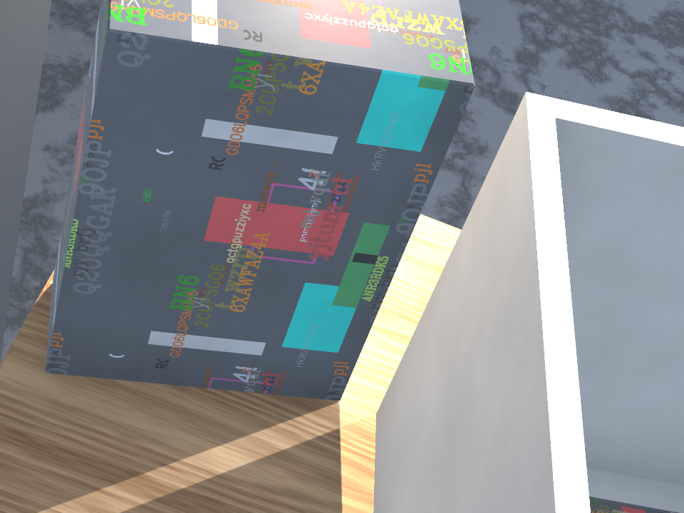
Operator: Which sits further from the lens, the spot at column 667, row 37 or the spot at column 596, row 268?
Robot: The spot at column 667, row 37, I'd say.
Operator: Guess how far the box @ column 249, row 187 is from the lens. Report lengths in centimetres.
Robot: 62.1 cm from the camera.
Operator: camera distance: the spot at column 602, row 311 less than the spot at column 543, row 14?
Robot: yes
